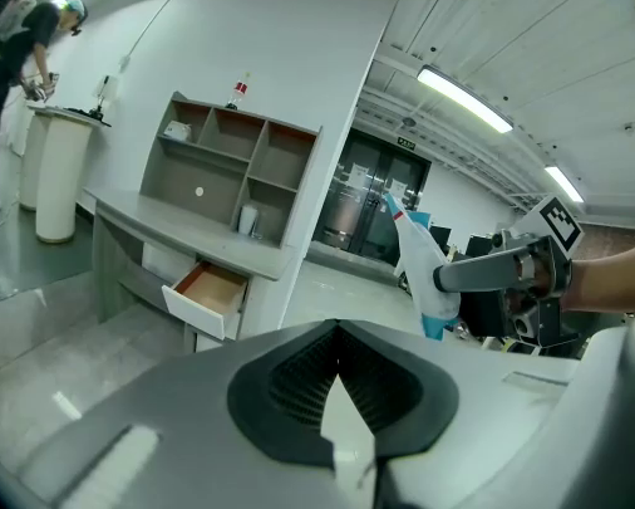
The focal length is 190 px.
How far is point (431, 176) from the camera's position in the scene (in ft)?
10.859

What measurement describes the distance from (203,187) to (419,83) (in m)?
2.699

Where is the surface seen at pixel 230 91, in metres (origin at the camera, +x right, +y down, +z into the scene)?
(-0.523, -0.895, 0.800)

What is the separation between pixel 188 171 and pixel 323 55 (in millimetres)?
1022

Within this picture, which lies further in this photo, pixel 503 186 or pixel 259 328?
pixel 503 186

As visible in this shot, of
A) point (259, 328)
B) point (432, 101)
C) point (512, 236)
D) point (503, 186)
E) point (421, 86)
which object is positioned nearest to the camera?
point (512, 236)

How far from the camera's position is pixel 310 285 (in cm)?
241.3

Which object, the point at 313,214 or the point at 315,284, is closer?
the point at 313,214

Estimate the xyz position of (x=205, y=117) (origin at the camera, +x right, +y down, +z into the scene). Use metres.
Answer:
(-0.659, -0.743, 0.834)

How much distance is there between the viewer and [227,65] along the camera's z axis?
29.77 inches

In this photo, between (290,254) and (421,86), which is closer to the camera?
(290,254)

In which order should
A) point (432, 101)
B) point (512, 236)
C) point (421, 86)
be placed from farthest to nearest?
point (432, 101) → point (421, 86) → point (512, 236)

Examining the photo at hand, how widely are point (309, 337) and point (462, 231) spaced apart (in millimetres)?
4712

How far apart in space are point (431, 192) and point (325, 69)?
351.5 cm

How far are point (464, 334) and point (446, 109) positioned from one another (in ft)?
10.377

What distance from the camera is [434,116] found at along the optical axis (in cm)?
207.3

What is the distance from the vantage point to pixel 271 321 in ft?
3.681

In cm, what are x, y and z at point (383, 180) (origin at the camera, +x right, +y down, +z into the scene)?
(130.5, -146.7, 343.1)

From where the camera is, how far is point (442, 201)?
133.77 inches

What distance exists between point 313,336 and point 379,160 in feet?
13.000

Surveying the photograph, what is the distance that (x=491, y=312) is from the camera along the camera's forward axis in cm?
16.1

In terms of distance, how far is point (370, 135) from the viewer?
3.207m

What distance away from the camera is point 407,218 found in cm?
17.1
